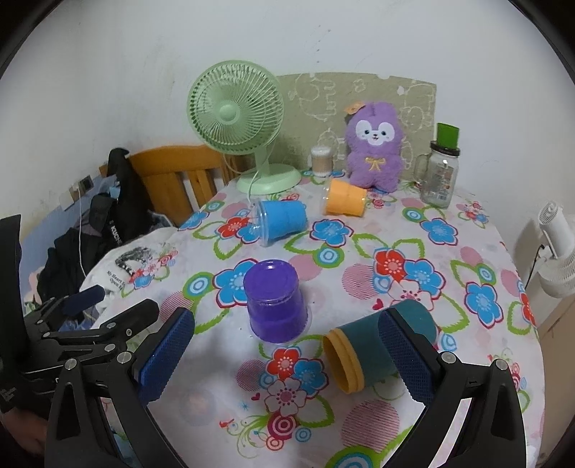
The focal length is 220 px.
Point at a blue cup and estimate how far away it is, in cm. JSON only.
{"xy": [278, 220], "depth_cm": 34.7}
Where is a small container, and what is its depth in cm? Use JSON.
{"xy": [342, 197], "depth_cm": 38.4}
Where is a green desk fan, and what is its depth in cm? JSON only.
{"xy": [234, 101], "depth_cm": 35.7}
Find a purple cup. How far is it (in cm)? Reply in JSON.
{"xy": [276, 307], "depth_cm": 20.0}
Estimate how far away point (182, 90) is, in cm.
55.4
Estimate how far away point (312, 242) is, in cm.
37.0
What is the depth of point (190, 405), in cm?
18.0
